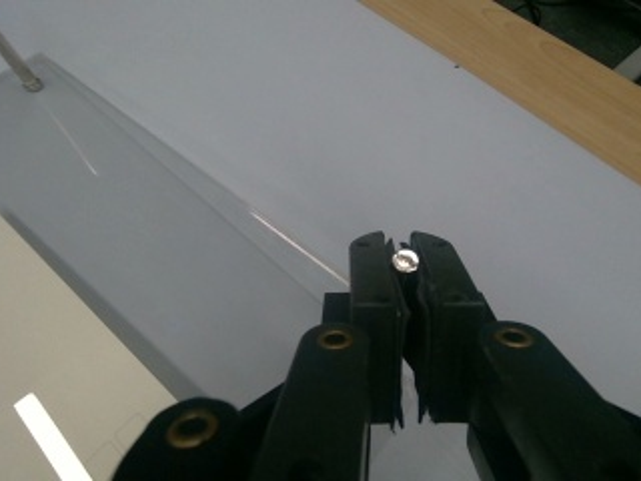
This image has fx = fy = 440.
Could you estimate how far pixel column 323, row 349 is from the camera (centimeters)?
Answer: 6.9
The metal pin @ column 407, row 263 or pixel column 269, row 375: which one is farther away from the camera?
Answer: pixel column 269, row 375
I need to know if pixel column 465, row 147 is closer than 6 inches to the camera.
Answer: no
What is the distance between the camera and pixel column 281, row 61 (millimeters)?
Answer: 240
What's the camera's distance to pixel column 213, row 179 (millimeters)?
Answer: 200
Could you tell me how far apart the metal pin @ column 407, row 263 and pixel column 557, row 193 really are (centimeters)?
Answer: 14.3
